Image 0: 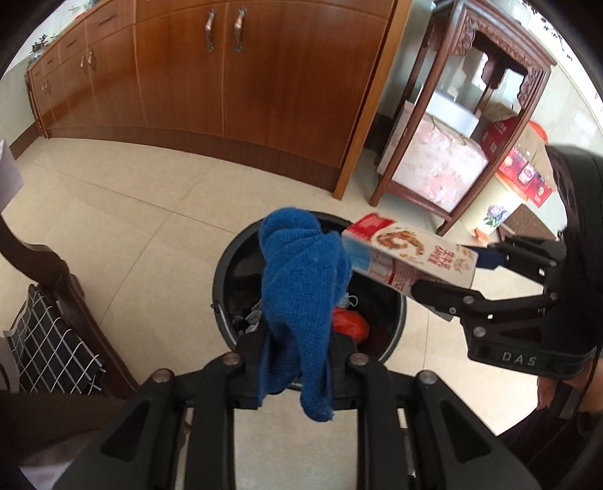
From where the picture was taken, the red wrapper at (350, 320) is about 32.2 cm away.
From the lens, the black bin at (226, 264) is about 27.0 cm away.
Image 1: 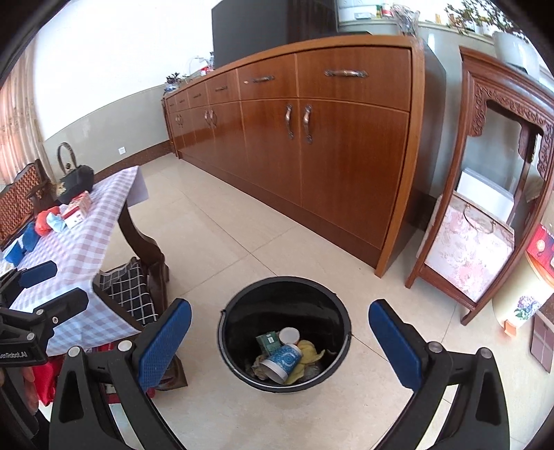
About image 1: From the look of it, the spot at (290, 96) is 62.2 cm from the camera.
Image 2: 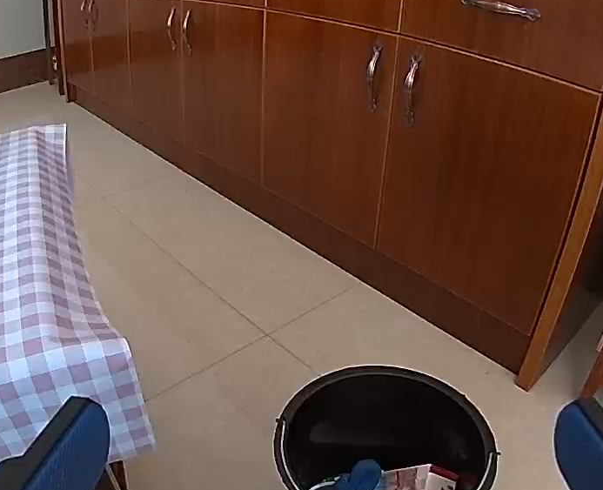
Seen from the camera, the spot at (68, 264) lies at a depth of 47.0 cm.
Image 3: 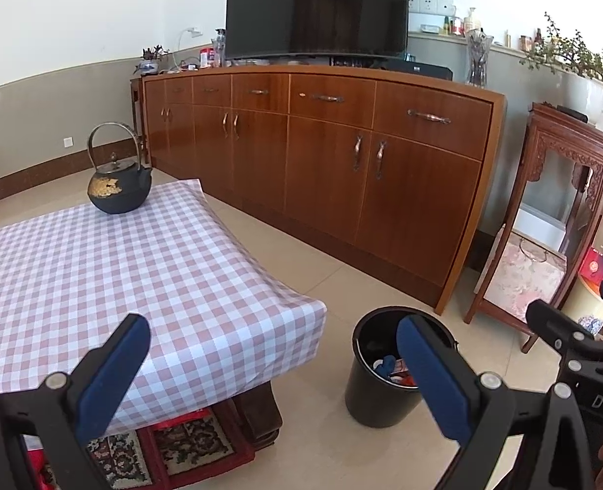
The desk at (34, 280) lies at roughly 34.1 cm from the camera.
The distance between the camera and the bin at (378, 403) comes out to 56.6 cm.
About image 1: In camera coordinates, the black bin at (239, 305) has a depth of 41.3 cm.
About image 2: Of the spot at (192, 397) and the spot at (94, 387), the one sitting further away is the spot at (192, 397).
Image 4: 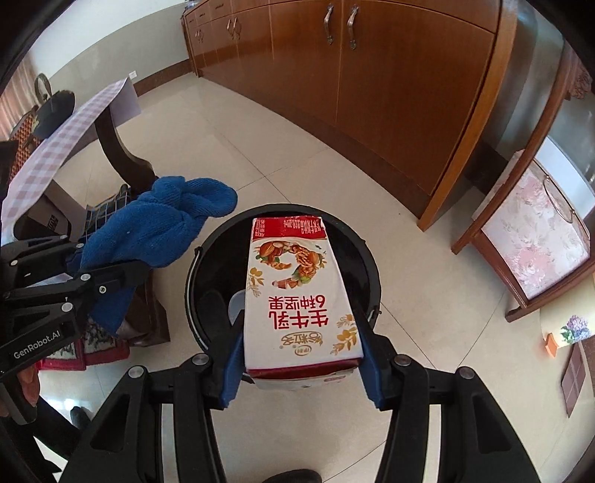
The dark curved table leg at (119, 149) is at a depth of 42.6 cm.
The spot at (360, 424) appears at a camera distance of 36.6 cm.
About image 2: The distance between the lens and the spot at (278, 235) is 135.6 cm.
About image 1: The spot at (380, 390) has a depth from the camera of 41.0 cm.
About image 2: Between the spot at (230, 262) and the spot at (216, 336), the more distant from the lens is the spot at (230, 262).
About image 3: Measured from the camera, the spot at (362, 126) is 95.0 cm away.
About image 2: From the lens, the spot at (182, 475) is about 75.8 cm away.
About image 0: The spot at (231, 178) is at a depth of 69.6 cm.
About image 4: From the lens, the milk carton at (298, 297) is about 10.6 cm away.
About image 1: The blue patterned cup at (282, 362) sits 40.1 cm from the camera.
